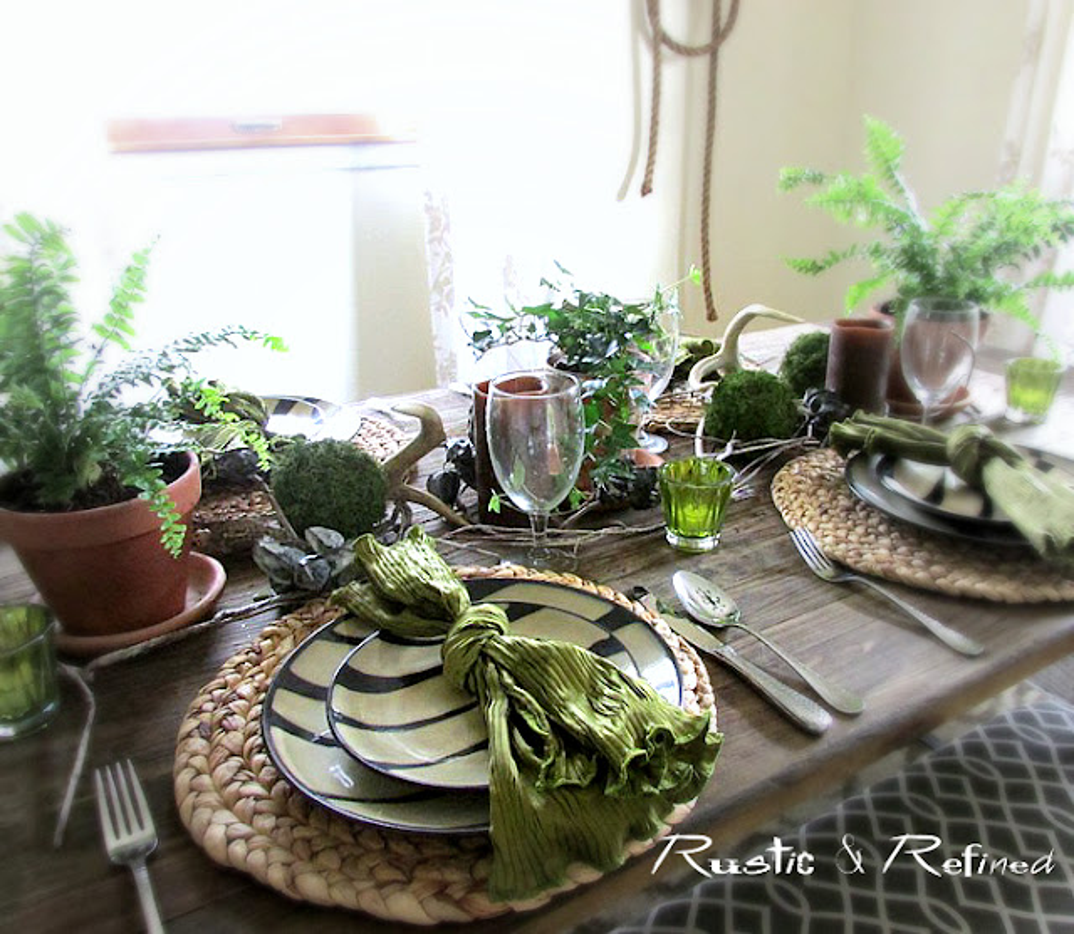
> Going by actual dimensions, which is the bigger object here, the stemmed wine glass at (x=536, y=445) or the woven round placemat at (x=326, y=839)?
[A] the woven round placemat
[B] the stemmed wine glass
[A]
> Going by actual dimensions, which is the bigger object here, the black and white striped plate at (x=448, y=718) or the silver fork at (x=846, y=575)?
[A] the black and white striped plate
[B] the silver fork
[A]
> Let's figure out how wide the stemmed wine glass at (x=536, y=445) is.
[A] 2 in
[B] 1 in
[C] 3 in
[C]
> Which of the two, the woven round placemat at (x=326, y=839) or the silver fork at (x=846, y=575), is further from the camera?
[A] the woven round placemat
[B] the silver fork
[B]
> what is distance of the black and white striped plate at (x=448, y=718) to the camera
[A] 31 in
[B] 53 in
[A]
